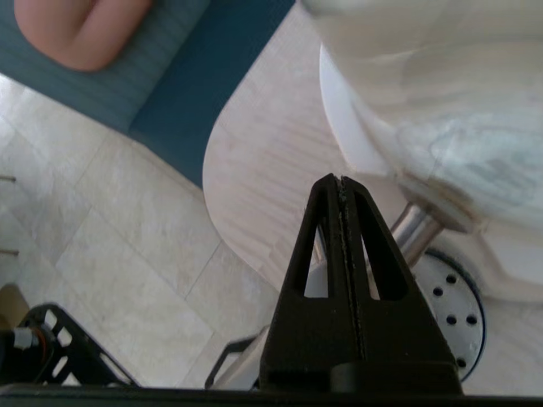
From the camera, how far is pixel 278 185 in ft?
1.456

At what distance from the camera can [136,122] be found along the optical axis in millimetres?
1094

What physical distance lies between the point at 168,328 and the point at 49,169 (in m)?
1.320

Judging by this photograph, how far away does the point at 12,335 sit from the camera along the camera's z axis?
58.6cm

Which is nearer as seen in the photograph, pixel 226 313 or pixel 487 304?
pixel 487 304

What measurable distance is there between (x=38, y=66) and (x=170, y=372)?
1096 mm

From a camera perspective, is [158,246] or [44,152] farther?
[44,152]

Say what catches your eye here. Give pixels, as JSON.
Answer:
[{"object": "tap", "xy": [416, 235]}]

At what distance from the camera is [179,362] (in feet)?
4.553

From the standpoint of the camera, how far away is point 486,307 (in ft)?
0.990

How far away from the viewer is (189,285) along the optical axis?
4.764ft

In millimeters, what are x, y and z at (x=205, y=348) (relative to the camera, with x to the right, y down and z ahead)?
(-240, 530, 1346)

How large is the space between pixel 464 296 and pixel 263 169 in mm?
277

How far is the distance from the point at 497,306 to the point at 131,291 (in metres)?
1.557

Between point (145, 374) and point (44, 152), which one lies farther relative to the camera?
point (44, 152)

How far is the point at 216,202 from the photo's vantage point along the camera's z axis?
489mm

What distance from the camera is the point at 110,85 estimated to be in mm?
1046

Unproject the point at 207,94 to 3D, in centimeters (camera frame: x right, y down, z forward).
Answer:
(-16.3, -28.5, 96.1)
